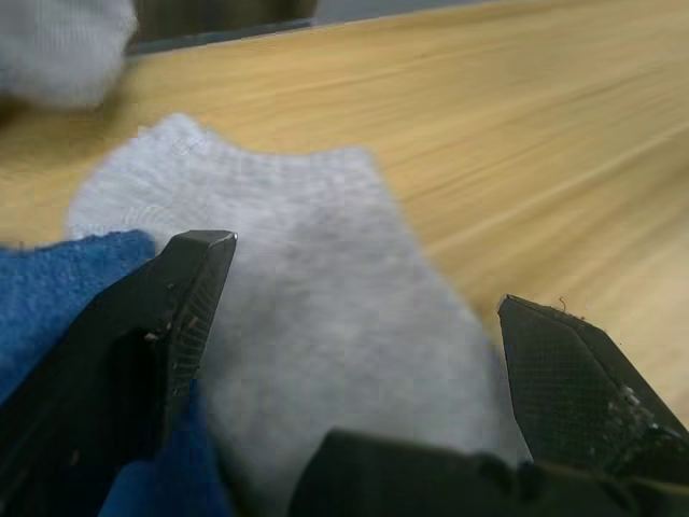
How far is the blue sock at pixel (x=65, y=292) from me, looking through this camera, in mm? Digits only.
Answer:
80
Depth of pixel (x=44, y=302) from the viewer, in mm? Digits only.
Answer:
77
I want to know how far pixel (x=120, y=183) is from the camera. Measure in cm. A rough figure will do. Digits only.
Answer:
12
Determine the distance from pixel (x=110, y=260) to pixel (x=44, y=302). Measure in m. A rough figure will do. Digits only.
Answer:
0.02
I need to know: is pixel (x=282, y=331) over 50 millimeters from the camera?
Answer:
Yes
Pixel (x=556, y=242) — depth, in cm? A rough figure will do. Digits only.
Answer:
14
